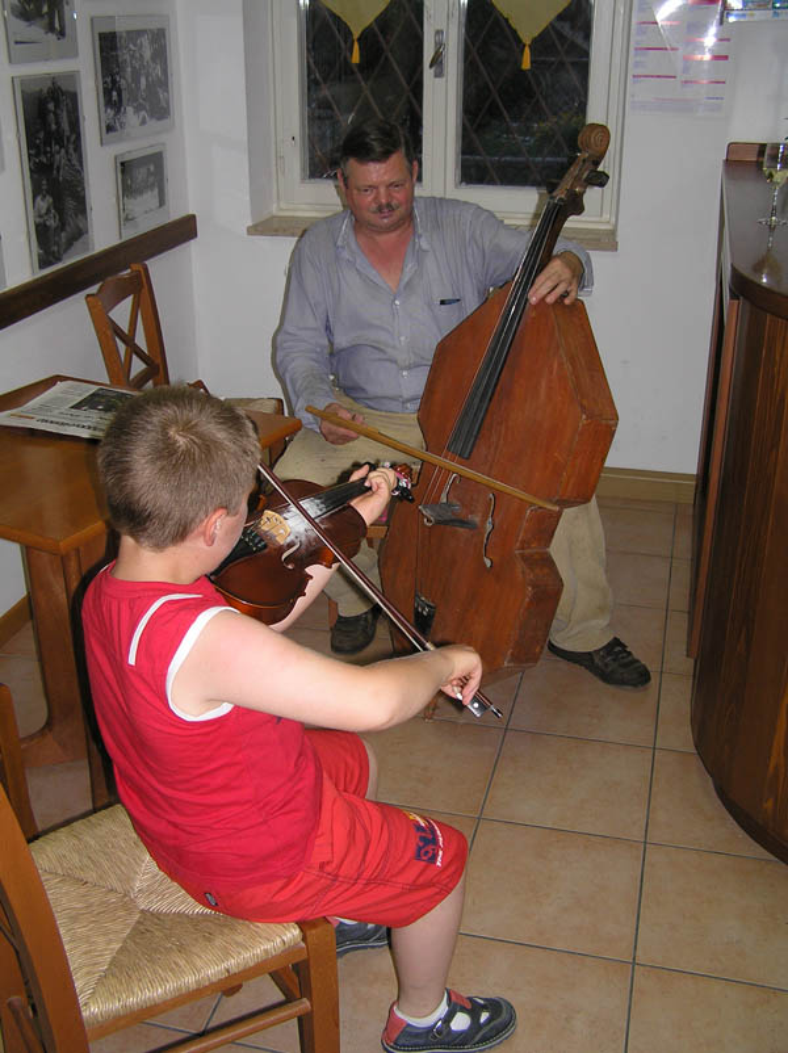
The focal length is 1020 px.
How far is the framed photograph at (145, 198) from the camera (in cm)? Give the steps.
Edges: (140, 151), (145, 231)
Actual size ~ 25.3 cm
Size in pixels = sqrt((145 - 140)**2 + (231 - 151)**2) = 80 px
Depth = focal length * actual size / size in pixels = 1020 * 25.3 / 80 = 322.6 cm
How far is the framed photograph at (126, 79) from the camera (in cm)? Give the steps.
Edges: (129, 16), (139, 139)
Actual size ~ 36.8 cm
Size in pixels = sqrt((139 - 129)**2 + (139 - 16)**2) = 123 px
Depth = focal length * actual size / size in pixels = 1020 * 36.8 / 123 = 305.2 cm
